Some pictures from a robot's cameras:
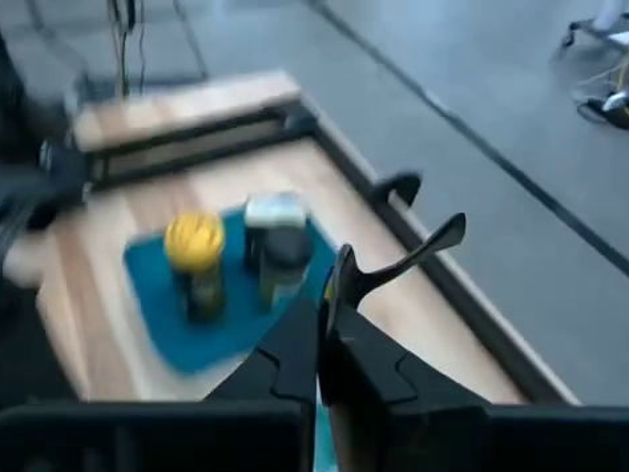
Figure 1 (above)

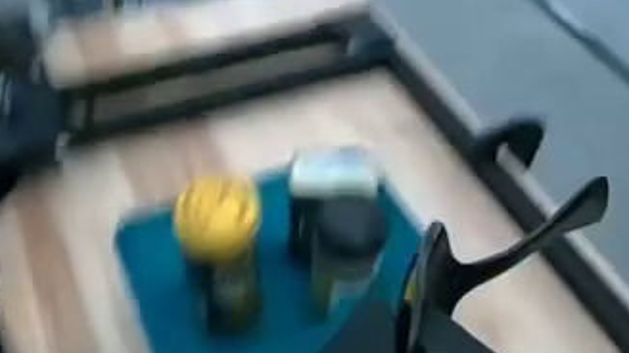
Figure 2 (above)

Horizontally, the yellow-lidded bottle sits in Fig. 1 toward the left.
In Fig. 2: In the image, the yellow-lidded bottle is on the left.
